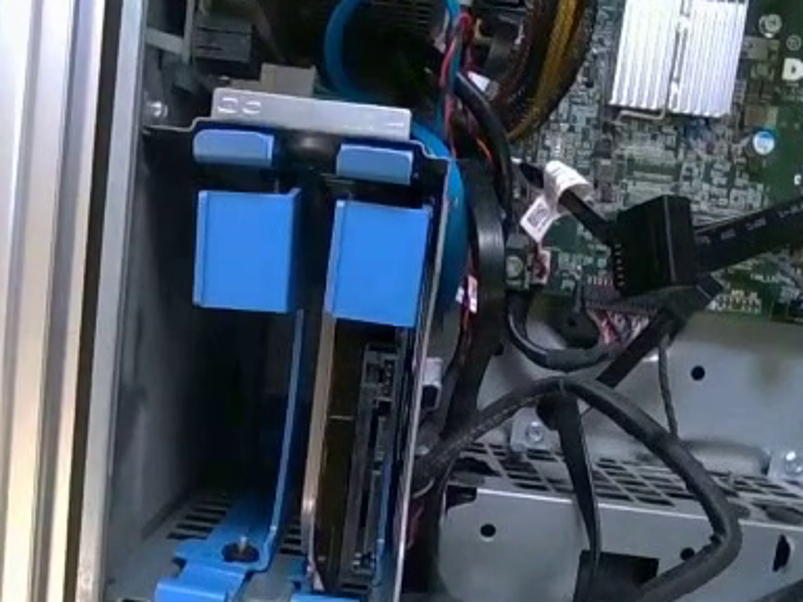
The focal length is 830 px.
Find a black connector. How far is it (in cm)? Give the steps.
Position in the image: (655, 256)
Edges: (647, 202), (657, 289)
Apparent size = √((657 - 647)² + (289 - 202)²) = 88 px
Real size ≈ 1.3 cm
Depth = focal length × real size / apparent size = 830 × 1.3 / 88 = 12.3 cm
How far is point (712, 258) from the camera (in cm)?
14.0
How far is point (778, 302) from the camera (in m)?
0.314
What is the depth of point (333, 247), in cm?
18.4
